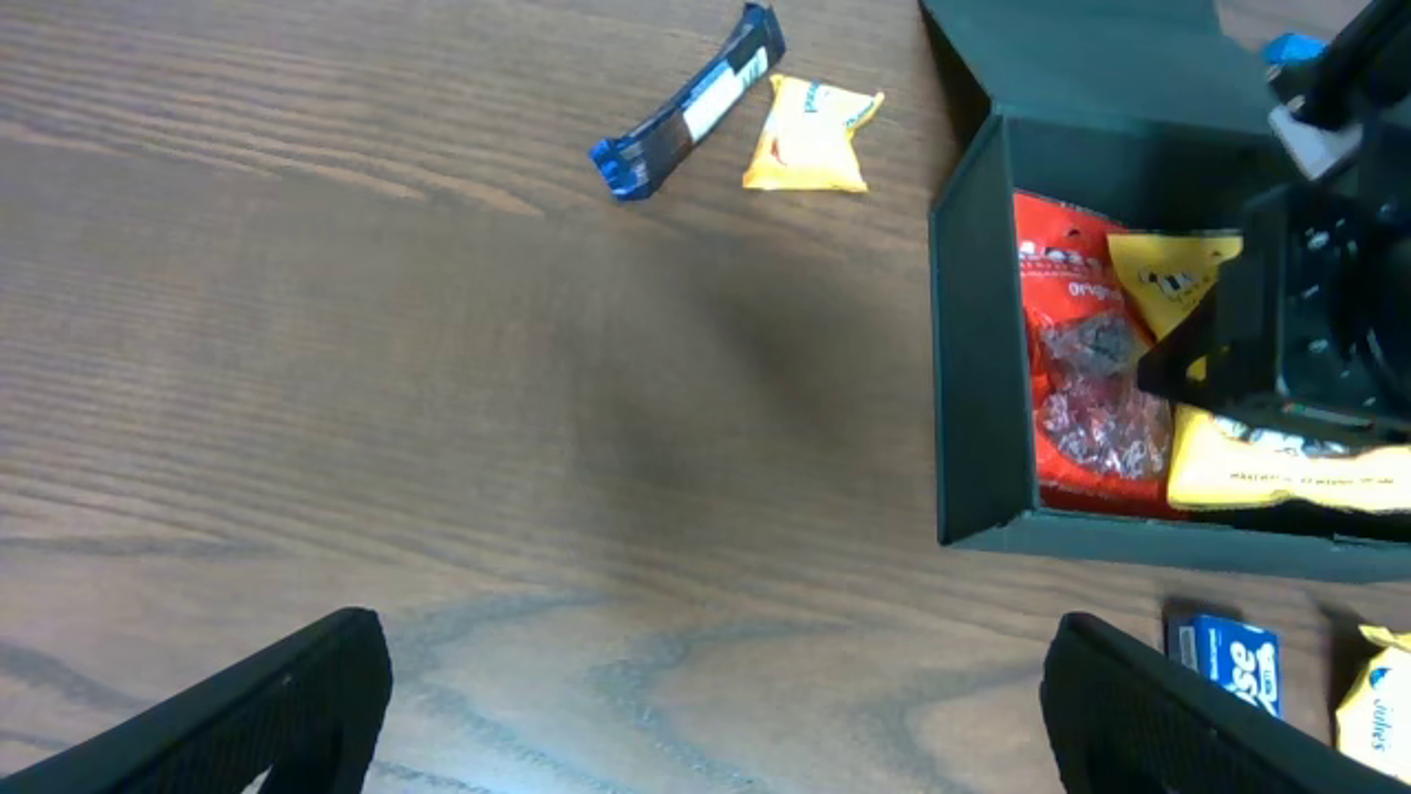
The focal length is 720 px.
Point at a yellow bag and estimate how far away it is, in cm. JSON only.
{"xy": [805, 162], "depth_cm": 36.4}
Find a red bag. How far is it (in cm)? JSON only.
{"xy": [1099, 420], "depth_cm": 31.0}
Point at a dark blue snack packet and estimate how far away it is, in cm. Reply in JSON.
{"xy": [633, 157], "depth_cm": 35.3}
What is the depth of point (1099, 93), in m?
0.34
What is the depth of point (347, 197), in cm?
36.2
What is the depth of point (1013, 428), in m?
0.27
